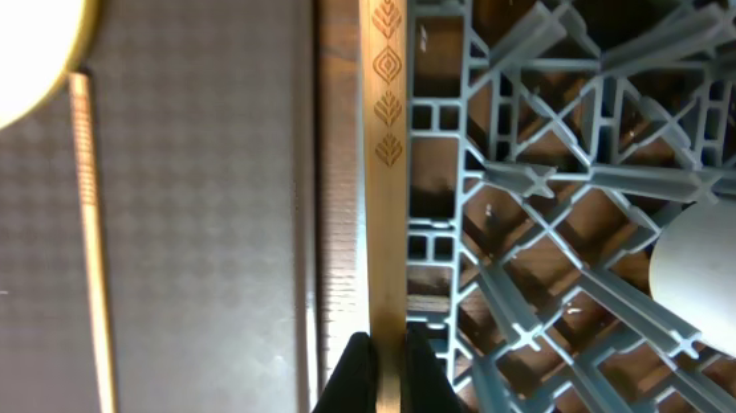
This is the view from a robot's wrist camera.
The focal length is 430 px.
Input: Is it more than 11 cm from the camera to pixel (503, 155)?
Output: yep
Input: 39 cm — is pixel (232, 170) closer than that to the camera?
Output: yep
Input: What's the camera depth reading for pixel (482, 299)? A rough figure will do.
Output: 24 cm
Input: If I drew a straight line from pixel (552, 248) to pixel (482, 299), how long would it be? A rough figure will do.
Output: 5 cm
Input: Report the depth value at pixel (592, 261). A rough figure will do.
Output: 23 cm
